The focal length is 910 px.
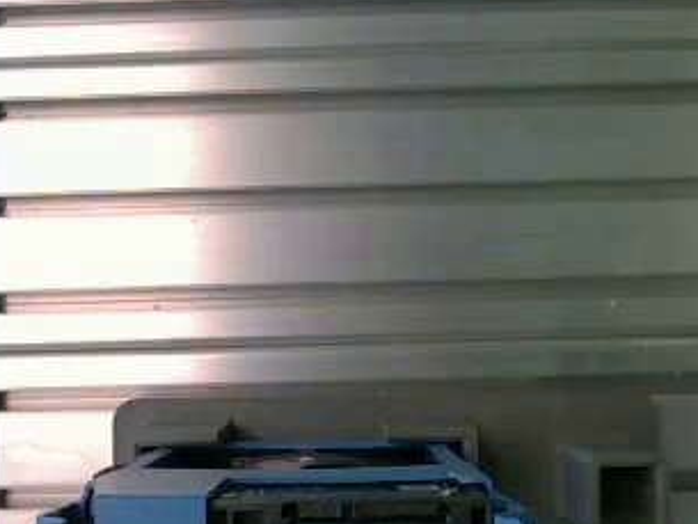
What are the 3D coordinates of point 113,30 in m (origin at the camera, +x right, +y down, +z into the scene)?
(-0.097, -0.095, 0.377)

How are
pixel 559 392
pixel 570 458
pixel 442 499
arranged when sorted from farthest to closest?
1. pixel 559 392
2. pixel 570 458
3. pixel 442 499

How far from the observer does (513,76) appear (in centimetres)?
37.6

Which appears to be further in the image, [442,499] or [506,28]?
[506,28]

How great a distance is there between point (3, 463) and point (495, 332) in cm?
20.7

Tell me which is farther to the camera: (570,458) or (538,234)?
(538,234)

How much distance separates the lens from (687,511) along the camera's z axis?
0.363 meters

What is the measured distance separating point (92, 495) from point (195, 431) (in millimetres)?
133

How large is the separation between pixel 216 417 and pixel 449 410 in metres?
0.093

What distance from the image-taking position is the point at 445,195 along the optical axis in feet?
1.222

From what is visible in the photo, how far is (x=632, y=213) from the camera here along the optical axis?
373 millimetres

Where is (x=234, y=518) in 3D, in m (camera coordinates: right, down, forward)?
(-0.027, 0.060, 0.211)

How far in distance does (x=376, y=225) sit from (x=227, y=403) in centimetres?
9.4

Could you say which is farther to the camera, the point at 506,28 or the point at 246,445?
the point at 506,28

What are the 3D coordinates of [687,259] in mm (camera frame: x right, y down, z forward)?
(138, -1, 371)

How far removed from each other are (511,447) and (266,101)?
0.562 ft

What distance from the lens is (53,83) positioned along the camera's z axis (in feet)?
1.233

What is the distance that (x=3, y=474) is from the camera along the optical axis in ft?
1.187

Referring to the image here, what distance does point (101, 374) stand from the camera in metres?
0.366

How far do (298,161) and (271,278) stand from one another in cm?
4.9

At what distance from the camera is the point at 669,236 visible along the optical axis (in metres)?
0.372

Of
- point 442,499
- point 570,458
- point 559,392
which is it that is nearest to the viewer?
point 442,499

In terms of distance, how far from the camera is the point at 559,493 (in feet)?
1.156
